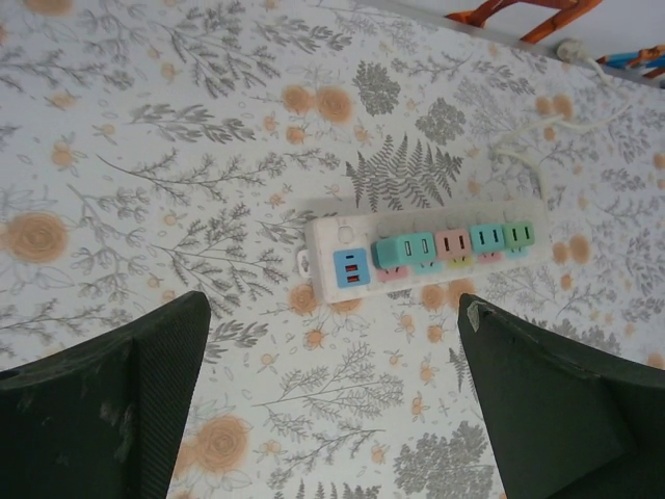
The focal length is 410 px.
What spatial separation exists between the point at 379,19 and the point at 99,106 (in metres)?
0.32

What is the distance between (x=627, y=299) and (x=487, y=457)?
0.32 metres

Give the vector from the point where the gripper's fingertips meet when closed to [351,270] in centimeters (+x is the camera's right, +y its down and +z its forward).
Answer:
(2.0, 0.0, 22.8)

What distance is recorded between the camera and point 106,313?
322mm

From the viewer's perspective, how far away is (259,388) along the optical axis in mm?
361

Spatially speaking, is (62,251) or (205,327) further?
(62,251)

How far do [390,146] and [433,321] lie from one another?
19.8cm

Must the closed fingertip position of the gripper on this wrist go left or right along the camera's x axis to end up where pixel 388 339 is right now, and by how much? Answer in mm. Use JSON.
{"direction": "right", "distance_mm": 60}

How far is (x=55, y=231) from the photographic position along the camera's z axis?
0.32 meters

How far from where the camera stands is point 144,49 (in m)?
0.36

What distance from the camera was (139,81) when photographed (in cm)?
35.2

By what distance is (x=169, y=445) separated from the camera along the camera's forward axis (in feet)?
0.38

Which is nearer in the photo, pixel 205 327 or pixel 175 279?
pixel 205 327

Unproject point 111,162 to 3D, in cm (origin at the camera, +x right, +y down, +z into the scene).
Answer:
(-18.1, -7.3, 33.6)

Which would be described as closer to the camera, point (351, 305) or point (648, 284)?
point (351, 305)

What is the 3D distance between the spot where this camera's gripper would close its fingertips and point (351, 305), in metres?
0.26

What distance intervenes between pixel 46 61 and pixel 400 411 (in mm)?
446

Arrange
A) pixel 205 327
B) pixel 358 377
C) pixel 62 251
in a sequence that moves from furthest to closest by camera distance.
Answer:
pixel 358 377 → pixel 62 251 → pixel 205 327

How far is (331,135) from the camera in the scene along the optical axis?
1.379ft

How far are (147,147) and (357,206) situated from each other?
0.675ft

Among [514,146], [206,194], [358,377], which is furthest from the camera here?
[514,146]

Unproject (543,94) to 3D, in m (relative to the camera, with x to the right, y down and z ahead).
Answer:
(0.299, -0.217, 0.560)

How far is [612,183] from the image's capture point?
1.956 ft

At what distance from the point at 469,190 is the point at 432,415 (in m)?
0.26

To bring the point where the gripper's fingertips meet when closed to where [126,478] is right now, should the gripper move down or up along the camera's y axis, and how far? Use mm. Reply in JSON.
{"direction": "down", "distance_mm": 33}

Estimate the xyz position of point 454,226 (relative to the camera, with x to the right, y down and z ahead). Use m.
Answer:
(0.133, -0.025, 0.428)

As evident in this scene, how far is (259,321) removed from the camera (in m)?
0.37
